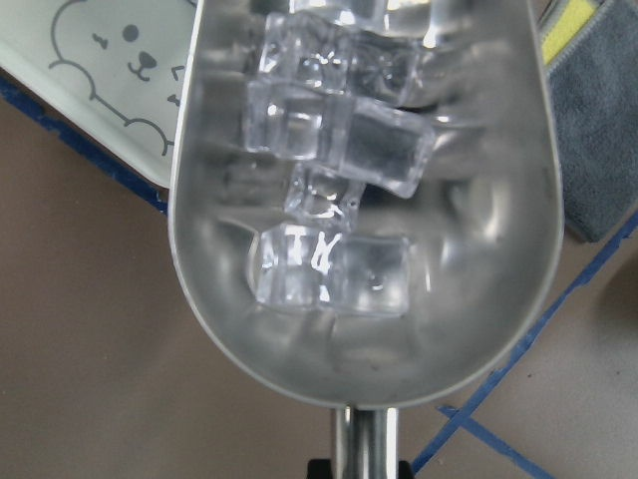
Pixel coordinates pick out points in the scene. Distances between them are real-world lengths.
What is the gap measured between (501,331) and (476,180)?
0.05 meters

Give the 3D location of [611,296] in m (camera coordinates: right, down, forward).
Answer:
(0.214, 0.043, 0.338)

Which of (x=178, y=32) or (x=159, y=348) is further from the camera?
(x=159, y=348)

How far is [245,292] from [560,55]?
0.26m

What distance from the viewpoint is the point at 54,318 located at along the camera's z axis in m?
0.29

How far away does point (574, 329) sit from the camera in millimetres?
340

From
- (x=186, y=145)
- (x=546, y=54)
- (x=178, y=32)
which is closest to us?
(x=186, y=145)

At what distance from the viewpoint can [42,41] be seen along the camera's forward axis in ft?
0.84

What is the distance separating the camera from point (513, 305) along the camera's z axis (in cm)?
14.2

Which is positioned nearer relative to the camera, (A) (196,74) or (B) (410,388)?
(B) (410,388)

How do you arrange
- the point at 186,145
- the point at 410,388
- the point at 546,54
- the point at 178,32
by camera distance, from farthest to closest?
the point at 546,54
the point at 178,32
the point at 186,145
the point at 410,388

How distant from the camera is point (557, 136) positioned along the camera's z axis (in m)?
0.29

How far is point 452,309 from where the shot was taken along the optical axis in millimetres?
148

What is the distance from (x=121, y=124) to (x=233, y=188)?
0.15m

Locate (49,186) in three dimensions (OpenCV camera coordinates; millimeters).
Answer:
(-161, -31, 273)

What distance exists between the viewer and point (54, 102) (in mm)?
256

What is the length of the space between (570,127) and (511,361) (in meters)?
0.17

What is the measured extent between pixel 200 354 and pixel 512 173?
0.764ft

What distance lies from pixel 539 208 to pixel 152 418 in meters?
0.28

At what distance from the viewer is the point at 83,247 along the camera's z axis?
0.28m

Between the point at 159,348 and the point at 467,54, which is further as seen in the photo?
the point at 159,348

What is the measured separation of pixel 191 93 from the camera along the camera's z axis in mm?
152

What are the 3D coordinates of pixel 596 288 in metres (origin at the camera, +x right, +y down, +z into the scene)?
(0.201, 0.037, 0.335)
